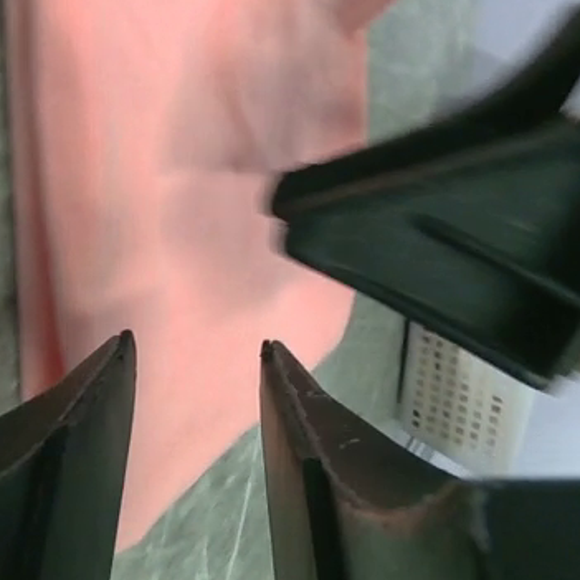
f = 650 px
The approach depth from the fingertips to the pink cloth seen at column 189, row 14 is about 0.116 m.
For the fingers to line up with the pink cloth, the hand should shift 0.006 m to the left.
